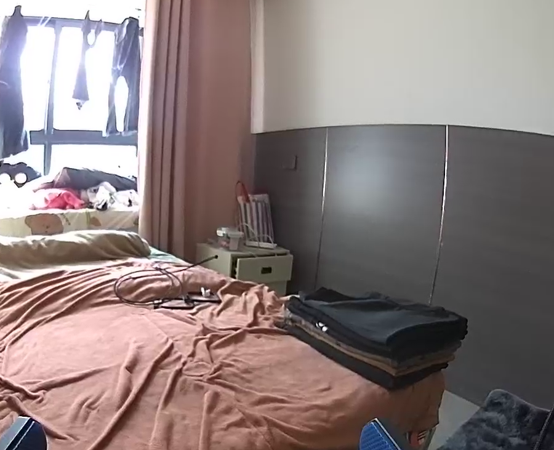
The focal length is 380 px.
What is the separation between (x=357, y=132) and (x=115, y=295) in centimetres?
142.4

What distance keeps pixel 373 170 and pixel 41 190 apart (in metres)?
1.77

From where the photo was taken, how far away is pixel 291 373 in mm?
645

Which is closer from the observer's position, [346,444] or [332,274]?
[346,444]

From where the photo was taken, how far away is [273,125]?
2316 mm

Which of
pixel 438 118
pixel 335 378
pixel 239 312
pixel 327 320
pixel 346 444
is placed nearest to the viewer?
pixel 346 444

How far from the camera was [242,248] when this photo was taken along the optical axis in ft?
6.75

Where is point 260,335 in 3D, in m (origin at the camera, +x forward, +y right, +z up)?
(0.832, -0.036, -0.250)

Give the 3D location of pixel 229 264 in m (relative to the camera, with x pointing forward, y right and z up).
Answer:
(1.931, -0.246, -0.203)

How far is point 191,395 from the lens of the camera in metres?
0.52

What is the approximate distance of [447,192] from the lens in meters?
1.55

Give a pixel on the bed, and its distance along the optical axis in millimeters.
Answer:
[12,362], 545 millimeters

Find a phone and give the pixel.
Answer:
(176,304)

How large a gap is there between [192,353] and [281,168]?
5.574ft

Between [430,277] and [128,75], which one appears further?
[128,75]

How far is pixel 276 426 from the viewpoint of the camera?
1.474 ft

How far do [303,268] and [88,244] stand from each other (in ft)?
3.93

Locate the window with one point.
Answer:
[50, 85]

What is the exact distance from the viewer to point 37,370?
1.741 feet

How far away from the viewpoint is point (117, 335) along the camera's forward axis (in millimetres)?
745
